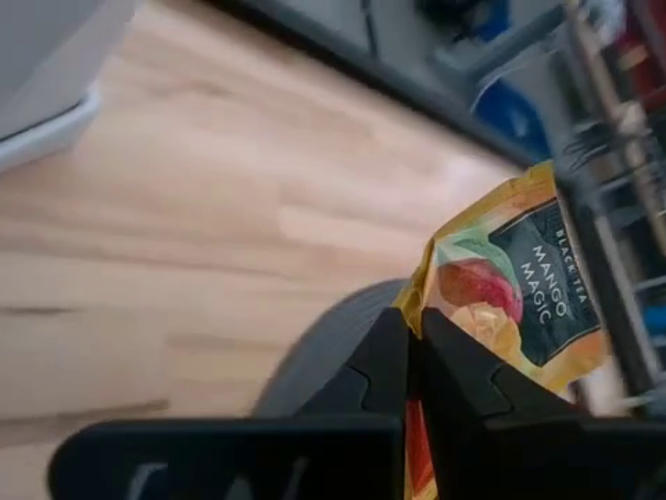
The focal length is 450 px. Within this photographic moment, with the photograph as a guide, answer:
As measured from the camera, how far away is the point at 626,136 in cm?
168.8

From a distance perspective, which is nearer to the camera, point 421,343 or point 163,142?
point 421,343

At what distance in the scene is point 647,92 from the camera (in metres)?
3.888

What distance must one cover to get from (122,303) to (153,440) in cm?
17.8

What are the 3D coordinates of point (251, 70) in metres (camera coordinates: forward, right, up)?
(0.301, -0.053, 0.118)

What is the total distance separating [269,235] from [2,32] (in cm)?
16.0

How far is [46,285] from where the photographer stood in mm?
181

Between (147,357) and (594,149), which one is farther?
(594,149)

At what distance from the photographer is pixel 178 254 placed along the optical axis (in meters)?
0.221

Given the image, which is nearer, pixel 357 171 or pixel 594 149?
pixel 357 171

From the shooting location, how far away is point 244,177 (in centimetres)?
26.5

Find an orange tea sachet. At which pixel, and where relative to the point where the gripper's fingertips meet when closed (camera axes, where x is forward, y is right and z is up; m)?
(514, 278), offset (0.010, 0.030, 0.012)

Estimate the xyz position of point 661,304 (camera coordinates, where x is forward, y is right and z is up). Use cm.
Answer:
(365.1, 285.8, -47.8)

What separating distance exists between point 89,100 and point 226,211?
81 millimetres

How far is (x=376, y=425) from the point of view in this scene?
0.118 feet

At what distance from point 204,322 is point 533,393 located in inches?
7.07

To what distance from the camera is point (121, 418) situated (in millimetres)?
187

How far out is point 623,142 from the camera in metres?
1.692
